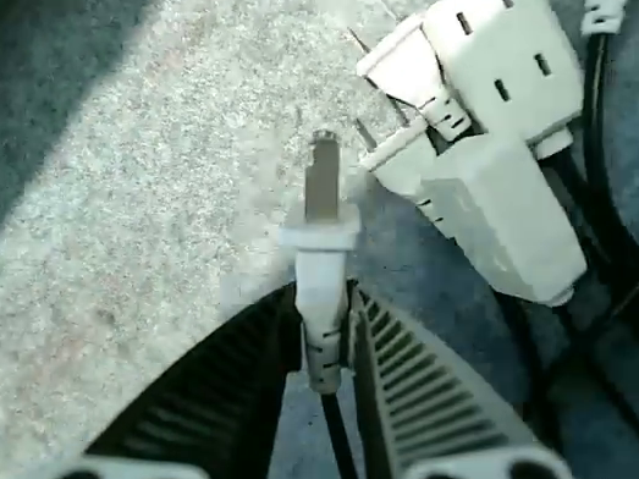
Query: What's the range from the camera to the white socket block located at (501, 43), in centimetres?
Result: 14.4 centimetres.
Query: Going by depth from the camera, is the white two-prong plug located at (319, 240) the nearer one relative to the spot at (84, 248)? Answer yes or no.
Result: Yes.
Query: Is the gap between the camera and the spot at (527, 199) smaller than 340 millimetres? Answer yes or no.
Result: Yes.
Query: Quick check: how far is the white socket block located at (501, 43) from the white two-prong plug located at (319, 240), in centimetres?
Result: 7.9 centimetres.
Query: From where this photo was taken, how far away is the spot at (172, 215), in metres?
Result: 0.194 metres.
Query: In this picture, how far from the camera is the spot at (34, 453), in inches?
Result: 9.2 inches.
